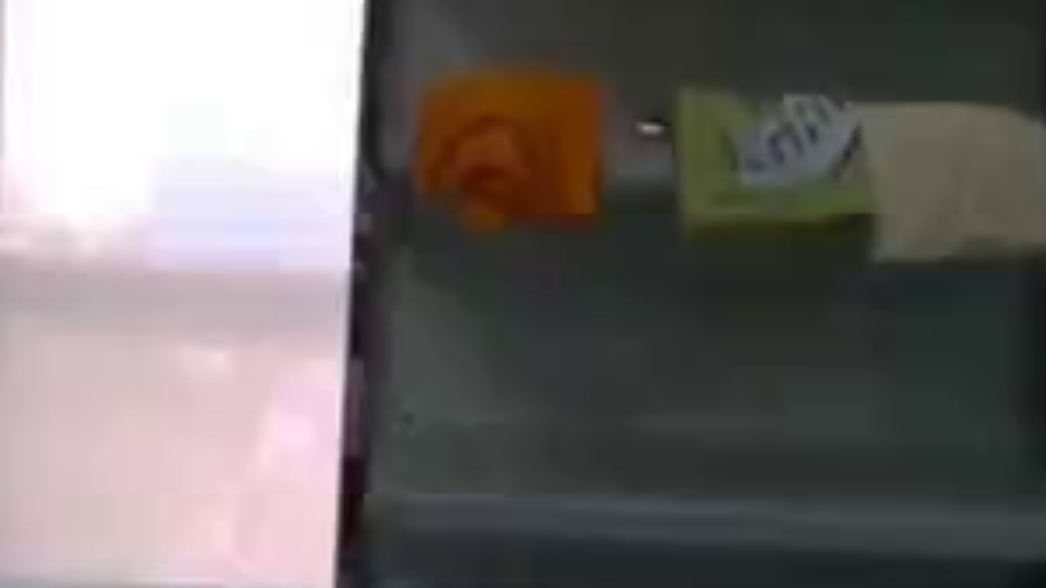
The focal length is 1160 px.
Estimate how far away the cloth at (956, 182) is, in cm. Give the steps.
Actual span: about 15.4 cm
Opposite edges: (956, 106), (956, 257)
Span in the image = 257 - 106 = 151 px
Distance from the camera = focal length * actual span / span in the image = 1160 * 15.4 / 151 = 118.3 cm
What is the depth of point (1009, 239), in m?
1.16
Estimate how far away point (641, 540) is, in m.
1.17
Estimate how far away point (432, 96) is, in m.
1.15
